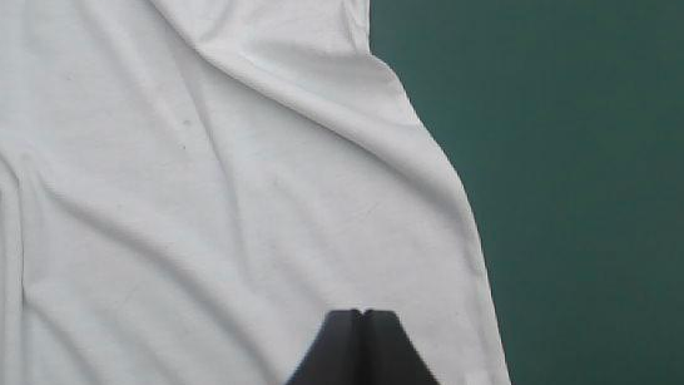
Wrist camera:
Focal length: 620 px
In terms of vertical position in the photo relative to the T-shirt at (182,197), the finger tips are further down.
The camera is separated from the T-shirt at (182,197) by 34.3 centimetres.
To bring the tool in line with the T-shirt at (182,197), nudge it left.
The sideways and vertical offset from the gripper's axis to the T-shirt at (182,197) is 9.7 centimetres left and 5.1 centimetres down.
